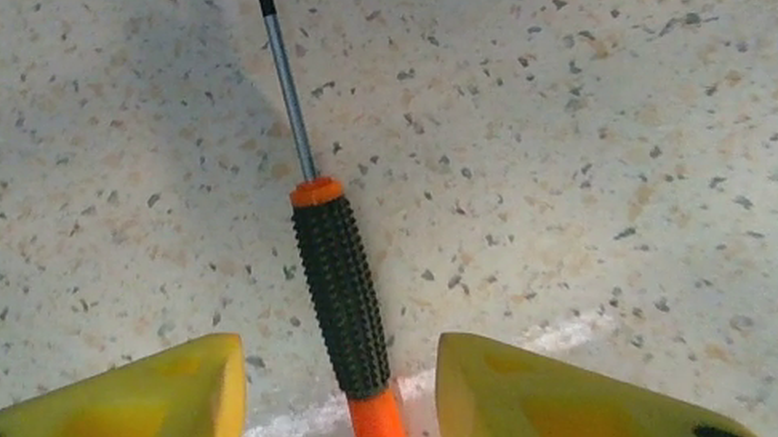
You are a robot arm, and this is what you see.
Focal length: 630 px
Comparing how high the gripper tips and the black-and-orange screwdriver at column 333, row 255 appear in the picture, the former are lower.
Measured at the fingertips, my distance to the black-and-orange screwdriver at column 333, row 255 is 3.5cm.
